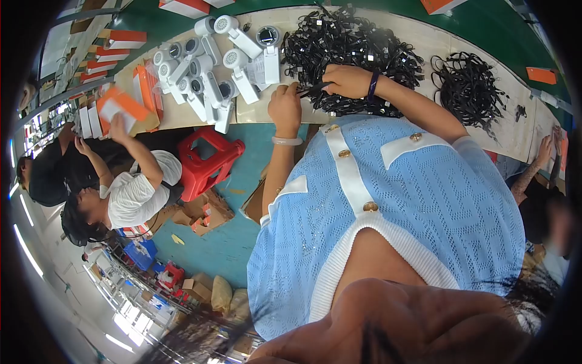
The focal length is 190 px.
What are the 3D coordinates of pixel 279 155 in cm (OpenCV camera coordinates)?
(-3.6, -4.6, 41.6)

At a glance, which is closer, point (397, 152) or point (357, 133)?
point (397, 152)

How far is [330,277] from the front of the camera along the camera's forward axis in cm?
16.8

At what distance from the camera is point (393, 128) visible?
0.214m

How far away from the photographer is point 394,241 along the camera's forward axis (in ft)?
0.487

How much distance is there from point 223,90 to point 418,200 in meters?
0.499

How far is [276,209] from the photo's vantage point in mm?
278

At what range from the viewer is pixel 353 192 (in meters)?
0.207

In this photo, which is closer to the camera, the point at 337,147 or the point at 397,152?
the point at 397,152

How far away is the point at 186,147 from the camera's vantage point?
1.019 metres

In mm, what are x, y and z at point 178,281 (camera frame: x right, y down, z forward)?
(-2077, 1862, 2440)

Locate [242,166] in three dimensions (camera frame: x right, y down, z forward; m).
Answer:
(-0.437, -0.076, 1.497)

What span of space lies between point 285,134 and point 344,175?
23.5cm

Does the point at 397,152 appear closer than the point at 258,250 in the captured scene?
Yes

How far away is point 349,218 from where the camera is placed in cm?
20.1

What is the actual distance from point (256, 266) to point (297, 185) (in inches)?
5.29

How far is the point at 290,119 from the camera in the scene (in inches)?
15.85

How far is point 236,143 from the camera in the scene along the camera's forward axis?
134.1 cm

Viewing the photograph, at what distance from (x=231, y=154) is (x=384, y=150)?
1.228 metres

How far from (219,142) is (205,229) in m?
0.951

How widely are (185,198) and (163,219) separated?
97.0 centimetres
